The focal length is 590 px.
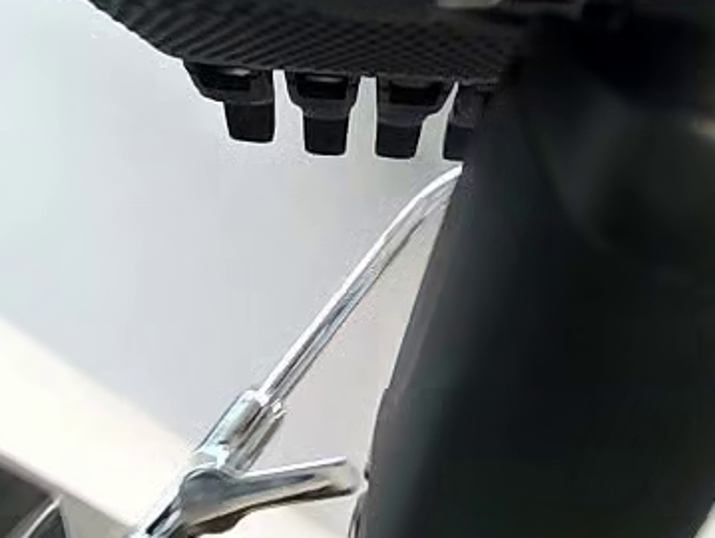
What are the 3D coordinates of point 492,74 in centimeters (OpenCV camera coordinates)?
(1.3, -1.8, 5.6)

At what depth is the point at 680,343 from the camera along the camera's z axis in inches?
1.75

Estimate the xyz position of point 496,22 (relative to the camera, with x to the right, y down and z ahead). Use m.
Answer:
(0.011, -0.019, 0.047)

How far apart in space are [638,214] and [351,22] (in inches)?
1.09

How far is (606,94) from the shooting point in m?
0.042

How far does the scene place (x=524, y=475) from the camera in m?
0.050

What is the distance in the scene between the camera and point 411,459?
0.173ft

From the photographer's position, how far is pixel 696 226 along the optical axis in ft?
0.136

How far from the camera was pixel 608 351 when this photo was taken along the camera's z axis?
0.045 m

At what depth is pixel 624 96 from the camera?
42 millimetres

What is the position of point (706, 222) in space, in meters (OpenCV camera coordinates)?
(0.024, -0.003, 0.041)

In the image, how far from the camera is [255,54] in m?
0.061

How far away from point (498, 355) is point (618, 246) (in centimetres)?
1.2

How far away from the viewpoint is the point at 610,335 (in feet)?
0.146

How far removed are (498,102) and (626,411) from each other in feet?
0.086

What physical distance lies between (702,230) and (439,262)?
2.0 cm

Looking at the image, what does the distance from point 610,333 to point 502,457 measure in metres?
0.013
